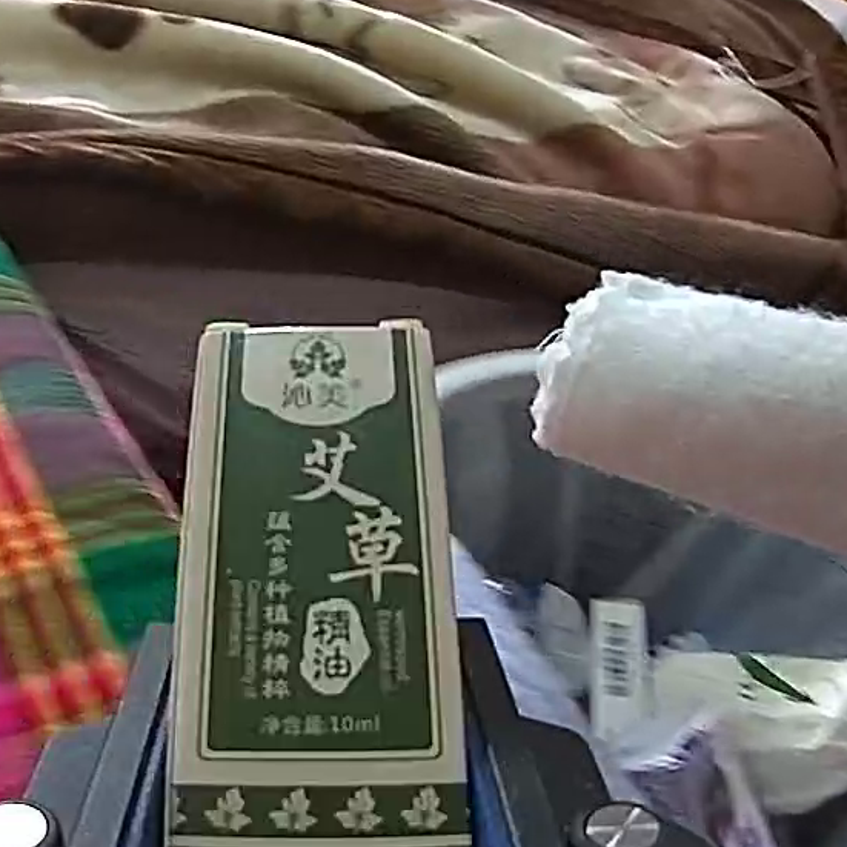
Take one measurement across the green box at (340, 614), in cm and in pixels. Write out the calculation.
True span ≈ 3.0 cm
Opposite edges: (176, 617), (454, 613)
Span in pixels = √((454 − 176)² + (617 − 613)²) = 278 px
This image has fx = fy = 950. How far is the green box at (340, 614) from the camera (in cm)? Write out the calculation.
Depth = focal length × true span ÷ span in pixels = 950 × 3.0 ÷ 278 = 10.3 cm
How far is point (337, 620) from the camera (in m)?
0.099
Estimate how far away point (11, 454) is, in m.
0.286
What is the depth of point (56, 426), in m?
0.299
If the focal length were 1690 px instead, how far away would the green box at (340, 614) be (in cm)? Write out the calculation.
Depth = focal length × true span ÷ span in pixels = 1690 × 3.0 ÷ 278 = 18.2 cm
